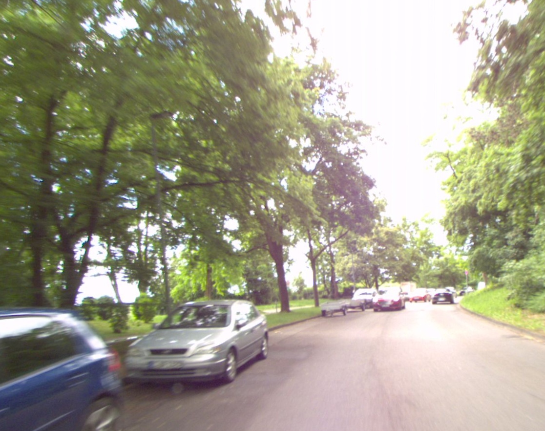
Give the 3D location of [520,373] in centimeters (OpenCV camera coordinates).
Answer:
(454, 281, 713)

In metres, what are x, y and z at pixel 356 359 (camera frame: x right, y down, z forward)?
(1.99, 3.32, 9.88)

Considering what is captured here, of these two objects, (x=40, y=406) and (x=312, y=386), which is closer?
(x=40, y=406)

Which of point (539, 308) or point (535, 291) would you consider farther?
point (535, 291)

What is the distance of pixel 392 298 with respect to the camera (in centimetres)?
2877

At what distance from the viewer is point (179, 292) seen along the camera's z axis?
5727cm

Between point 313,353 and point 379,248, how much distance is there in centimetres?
4113

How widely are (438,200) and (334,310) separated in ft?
61.1

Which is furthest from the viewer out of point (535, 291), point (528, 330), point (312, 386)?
point (535, 291)

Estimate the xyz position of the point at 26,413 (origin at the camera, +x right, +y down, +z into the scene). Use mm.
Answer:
(-1686, 1400, 3303)

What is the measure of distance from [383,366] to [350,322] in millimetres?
12137

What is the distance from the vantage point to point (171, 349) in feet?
24.3

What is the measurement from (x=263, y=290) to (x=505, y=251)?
119 feet

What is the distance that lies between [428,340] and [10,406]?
1123 centimetres

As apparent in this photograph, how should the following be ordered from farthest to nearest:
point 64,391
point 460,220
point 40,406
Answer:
point 460,220 > point 64,391 > point 40,406

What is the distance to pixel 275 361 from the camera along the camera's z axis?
1031 cm

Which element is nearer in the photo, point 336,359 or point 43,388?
point 43,388

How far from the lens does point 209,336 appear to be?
7.90 meters

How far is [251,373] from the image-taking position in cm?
908

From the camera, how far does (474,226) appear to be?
3224 centimetres

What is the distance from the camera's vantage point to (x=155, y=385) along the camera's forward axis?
23.1 ft

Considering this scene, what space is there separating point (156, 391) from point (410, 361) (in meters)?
5.19

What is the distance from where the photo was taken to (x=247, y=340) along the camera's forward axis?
8769 millimetres
